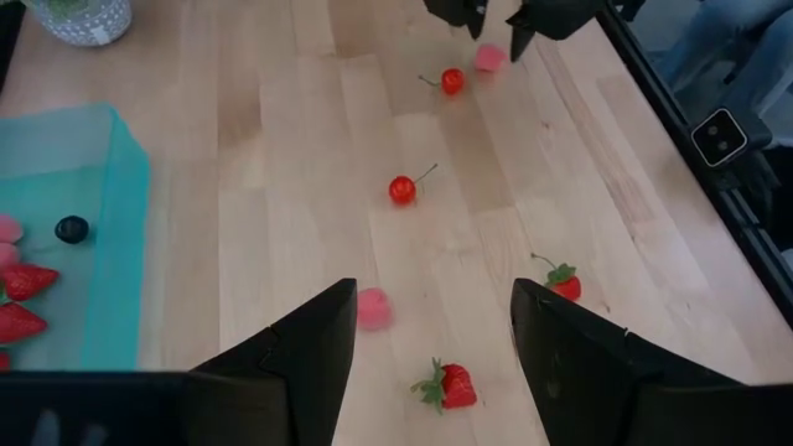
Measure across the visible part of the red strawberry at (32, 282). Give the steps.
Physical size ≈ 2.6 cm
Endpoints: (25, 264), (36, 293)
Size in pixels = √((36 − 25)² + (293 − 264)²) = 31 px
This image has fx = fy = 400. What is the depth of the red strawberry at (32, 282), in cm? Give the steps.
Distance from the camera = focal length × physical size / size in pixels = 400 × 2.6 / 31 = 33.5 cm
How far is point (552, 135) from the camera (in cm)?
42.4
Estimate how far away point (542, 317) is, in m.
0.085
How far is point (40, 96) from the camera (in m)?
0.450
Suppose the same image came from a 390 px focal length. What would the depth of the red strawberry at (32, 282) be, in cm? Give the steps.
Distance from the camera = focal length × physical size / size in pixels = 390 × 2.6 / 31 = 32.7 cm
